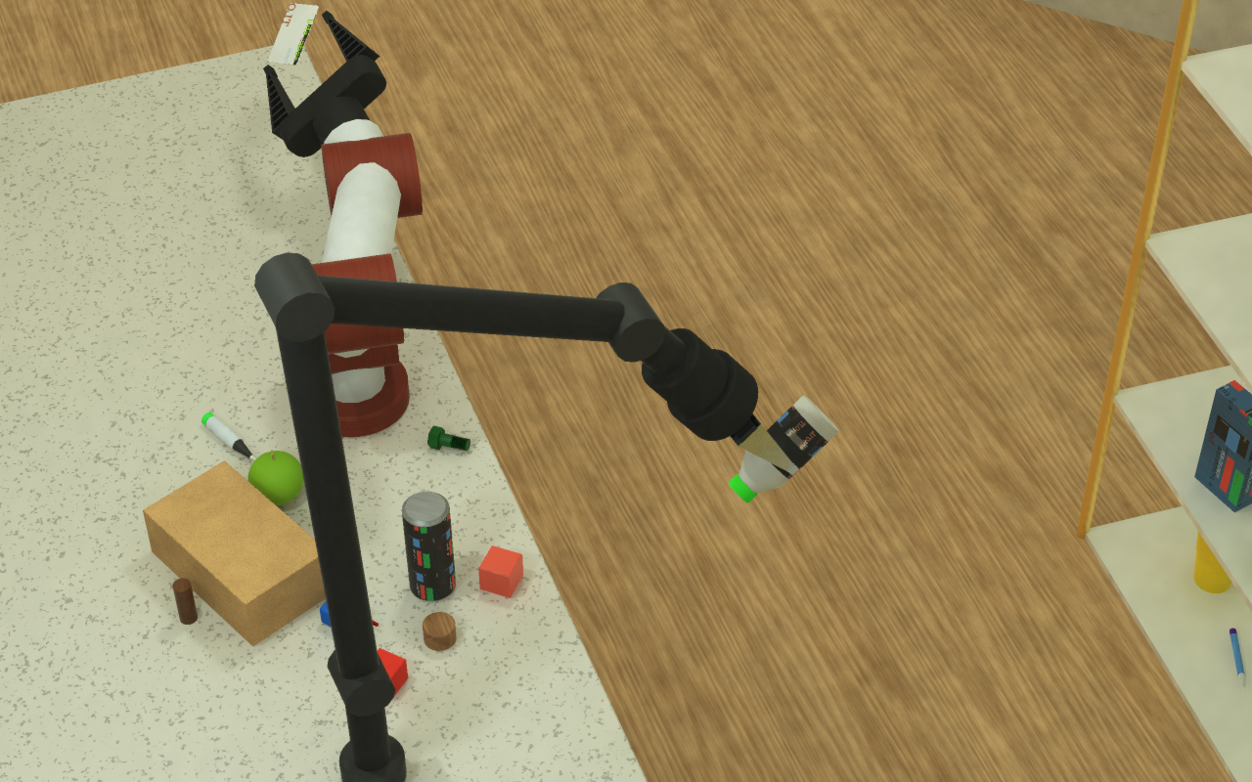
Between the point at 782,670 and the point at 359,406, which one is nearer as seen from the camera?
the point at 359,406

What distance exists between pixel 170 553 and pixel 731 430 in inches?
28.72

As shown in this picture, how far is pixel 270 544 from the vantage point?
2544 millimetres

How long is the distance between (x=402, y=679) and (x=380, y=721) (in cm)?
16.7

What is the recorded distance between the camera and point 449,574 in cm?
255.8

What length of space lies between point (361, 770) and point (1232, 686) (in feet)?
5.19

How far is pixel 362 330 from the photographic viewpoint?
2515mm

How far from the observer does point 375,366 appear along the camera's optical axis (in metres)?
2.72

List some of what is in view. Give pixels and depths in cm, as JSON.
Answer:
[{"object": "bottle", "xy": [794, 443], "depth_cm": 231.5}]

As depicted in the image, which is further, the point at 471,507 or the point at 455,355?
the point at 455,355

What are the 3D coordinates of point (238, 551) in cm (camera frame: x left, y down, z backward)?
(43.5, 18.0, -253.6)

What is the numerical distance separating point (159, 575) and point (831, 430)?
2.692 feet

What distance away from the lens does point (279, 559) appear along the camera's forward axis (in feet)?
8.29

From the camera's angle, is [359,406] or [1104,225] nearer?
[359,406]

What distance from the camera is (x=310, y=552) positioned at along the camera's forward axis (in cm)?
253.5

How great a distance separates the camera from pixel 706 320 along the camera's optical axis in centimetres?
401.6

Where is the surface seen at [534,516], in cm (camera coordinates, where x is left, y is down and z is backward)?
(14.9, 20.4, -367.6)

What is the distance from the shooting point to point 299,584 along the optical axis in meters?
2.53
